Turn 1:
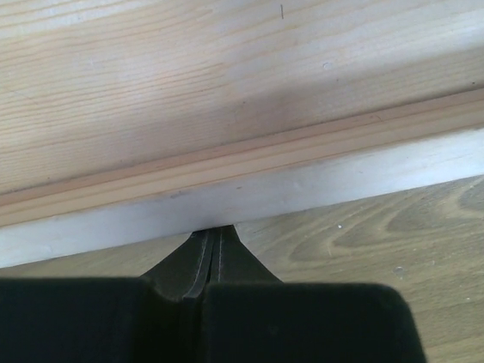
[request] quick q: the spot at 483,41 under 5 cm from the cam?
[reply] No.
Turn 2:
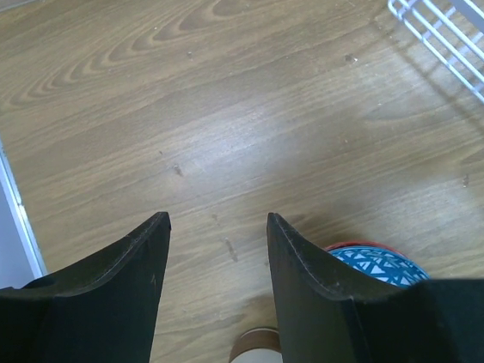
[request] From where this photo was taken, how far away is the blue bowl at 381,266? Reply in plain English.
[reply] The blue bowl at 381,266 sits 23.0 cm from the camera.
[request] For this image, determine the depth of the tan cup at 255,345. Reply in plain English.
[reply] The camera sees the tan cup at 255,345 at a depth of 29.7 cm.
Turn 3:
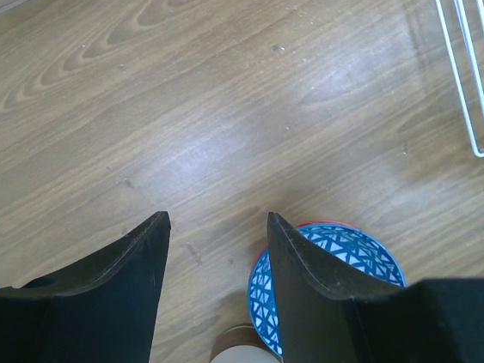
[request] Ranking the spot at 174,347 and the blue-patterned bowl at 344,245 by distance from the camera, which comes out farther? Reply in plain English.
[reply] Of the spot at 174,347 and the blue-patterned bowl at 344,245, the more remote from the camera is the spot at 174,347.
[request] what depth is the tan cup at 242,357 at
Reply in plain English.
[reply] The image puts the tan cup at 242,357 at a depth of 26.4 cm.
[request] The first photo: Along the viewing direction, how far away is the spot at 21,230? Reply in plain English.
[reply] Looking through the camera, the spot at 21,230 is about 12.0 cm away.
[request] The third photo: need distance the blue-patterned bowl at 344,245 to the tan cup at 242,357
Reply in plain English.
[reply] The Euclidean distance from the blue-patterned bowl at 344,245 to the tan cup at 242,357 measures 11.9 cm.
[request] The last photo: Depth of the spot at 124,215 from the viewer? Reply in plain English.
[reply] The depth of the spot at 124,215 is 32.7 cm.
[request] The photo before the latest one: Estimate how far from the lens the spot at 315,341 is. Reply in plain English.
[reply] As far as I can tell, the spot at 315,341 is 6.5 cm from the camera.
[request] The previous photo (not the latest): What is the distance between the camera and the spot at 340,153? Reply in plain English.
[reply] The camera is separated from the spot at 340,153 by 31.7 cm.
